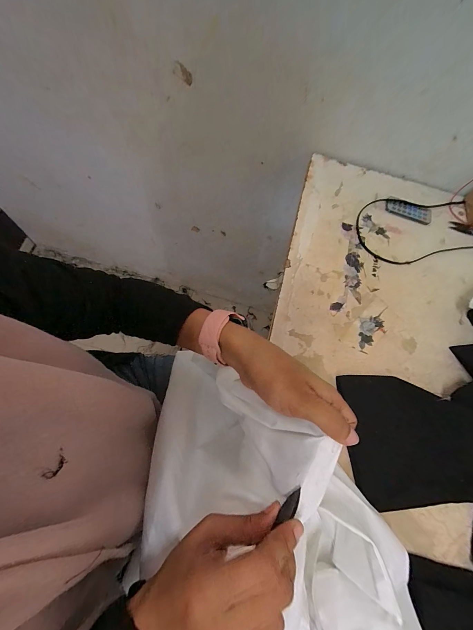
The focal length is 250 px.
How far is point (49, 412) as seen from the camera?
0.582 ft

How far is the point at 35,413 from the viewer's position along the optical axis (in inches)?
6.67

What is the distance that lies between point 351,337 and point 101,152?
72.2 cm

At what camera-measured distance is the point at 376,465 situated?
11.87 inches

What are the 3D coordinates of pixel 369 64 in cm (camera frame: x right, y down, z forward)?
(19.2, -36.2, 36.4)

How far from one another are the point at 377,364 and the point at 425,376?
7.0 centimetres

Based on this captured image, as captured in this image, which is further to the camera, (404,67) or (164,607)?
(404,67)

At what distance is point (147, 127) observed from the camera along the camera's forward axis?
529mm

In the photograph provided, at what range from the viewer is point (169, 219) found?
2.676ft

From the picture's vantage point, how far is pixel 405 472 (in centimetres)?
29.9

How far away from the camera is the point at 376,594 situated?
21.5cm

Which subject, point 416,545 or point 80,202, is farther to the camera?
point 80,202

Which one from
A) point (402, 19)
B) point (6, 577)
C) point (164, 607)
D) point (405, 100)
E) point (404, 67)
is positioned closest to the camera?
point (6, 577)

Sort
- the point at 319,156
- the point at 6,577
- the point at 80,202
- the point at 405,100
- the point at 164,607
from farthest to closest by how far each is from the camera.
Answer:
1. the point at 80,202
2. the point at 319,156
3. the point at 405,100
4. the point at 164,607
5. the point at 6,577

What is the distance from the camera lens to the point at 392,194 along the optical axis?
478mm

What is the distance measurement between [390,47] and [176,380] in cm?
56.1

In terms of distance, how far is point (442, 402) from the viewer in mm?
325

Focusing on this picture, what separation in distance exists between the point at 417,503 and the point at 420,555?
0.158ft

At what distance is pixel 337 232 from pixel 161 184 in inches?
20.27

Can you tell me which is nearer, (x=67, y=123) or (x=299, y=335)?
(x=299, y=335)

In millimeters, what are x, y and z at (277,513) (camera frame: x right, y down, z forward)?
(31, 150, 190)

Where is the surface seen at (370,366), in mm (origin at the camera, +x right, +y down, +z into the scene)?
(189, 72, 353)

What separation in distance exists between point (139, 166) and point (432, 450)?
80.6cm
